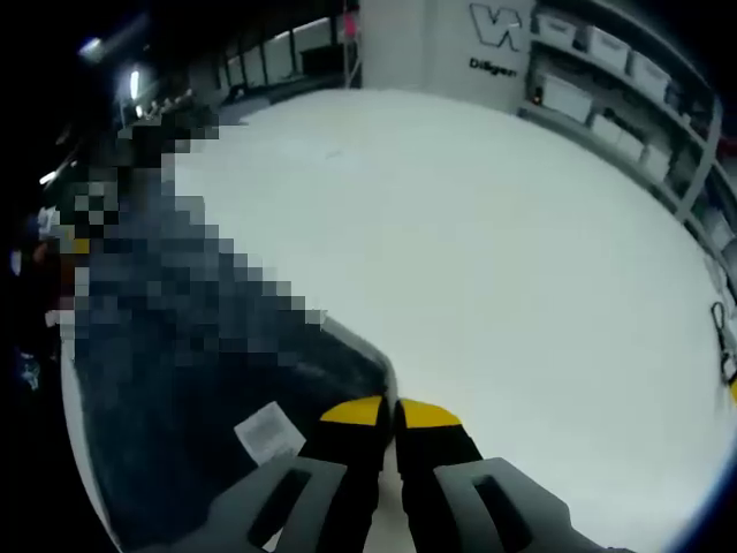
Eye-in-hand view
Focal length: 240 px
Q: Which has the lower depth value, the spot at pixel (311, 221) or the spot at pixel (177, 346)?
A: spot at pixel (177, 346)
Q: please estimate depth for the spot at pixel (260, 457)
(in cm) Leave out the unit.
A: 9.0
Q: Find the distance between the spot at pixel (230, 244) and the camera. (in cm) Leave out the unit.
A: 18.7
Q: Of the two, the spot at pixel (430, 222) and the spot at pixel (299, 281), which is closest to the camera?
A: spot at pixel (299, 281)
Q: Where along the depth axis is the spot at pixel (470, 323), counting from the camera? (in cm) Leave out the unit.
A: 14.2
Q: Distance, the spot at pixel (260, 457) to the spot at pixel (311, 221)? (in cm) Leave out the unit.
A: 18.2
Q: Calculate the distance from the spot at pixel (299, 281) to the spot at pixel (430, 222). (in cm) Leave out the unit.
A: 11.4
